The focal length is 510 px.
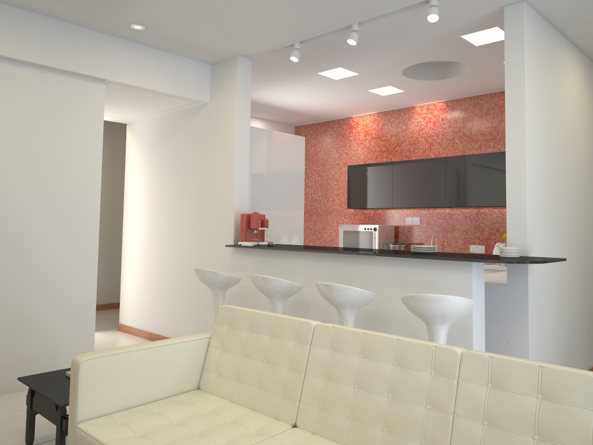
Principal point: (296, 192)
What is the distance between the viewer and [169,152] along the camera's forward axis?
6187 mm

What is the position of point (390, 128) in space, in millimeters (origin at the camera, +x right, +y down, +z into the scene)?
(1418, -962, 7726)

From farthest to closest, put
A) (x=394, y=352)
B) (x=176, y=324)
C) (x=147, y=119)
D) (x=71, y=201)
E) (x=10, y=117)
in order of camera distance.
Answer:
(x=147, y=119)
(x=176, y=324)
(x=71, y=201)
(x=10, y=117)
(x=394, y=352)

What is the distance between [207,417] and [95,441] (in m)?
0.53

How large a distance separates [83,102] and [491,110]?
491 cm

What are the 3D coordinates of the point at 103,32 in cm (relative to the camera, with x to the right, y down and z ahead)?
(-180, -150, 480)

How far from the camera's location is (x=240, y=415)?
8.56 feet

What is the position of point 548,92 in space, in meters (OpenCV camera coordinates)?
(2.12, -0.84, 4.32)

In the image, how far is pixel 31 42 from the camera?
4.35m

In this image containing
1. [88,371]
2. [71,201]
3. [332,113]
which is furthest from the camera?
[332,113]

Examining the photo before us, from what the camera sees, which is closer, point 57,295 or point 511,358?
point 511,358

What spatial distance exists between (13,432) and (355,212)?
5.59m

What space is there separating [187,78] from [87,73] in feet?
3.62

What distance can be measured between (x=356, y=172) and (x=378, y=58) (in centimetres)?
251

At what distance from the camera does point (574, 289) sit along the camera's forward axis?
15.3 ft

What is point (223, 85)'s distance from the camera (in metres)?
5.53

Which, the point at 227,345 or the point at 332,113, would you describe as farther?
the point at 332,113

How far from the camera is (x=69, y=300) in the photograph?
15.1 ft

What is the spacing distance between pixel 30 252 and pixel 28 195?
19.3 inches

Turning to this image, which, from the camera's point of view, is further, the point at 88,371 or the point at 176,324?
the point at 176,324

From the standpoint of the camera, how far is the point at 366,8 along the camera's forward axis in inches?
165

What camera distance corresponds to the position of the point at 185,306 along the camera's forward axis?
578 cm

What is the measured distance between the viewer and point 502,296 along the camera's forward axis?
3.97 metres
